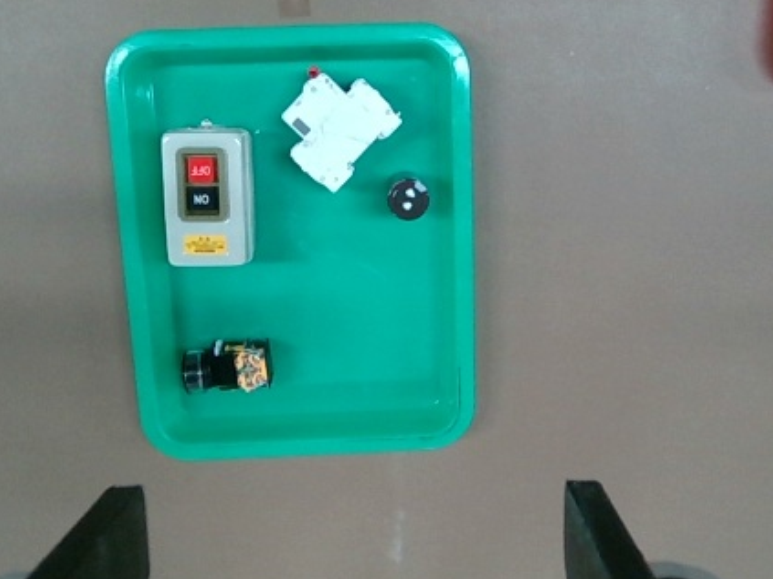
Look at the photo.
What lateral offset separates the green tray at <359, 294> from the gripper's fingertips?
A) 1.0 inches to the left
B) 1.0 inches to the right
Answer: A
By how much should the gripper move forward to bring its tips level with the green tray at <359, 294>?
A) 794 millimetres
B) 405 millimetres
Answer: B
